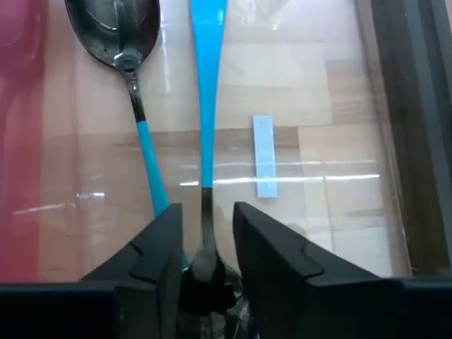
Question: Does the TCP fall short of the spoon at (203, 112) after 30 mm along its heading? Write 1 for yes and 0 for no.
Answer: 1

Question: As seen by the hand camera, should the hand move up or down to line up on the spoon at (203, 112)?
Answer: Up

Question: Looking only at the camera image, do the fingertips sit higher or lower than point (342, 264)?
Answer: Higher

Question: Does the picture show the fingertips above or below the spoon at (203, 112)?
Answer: Below

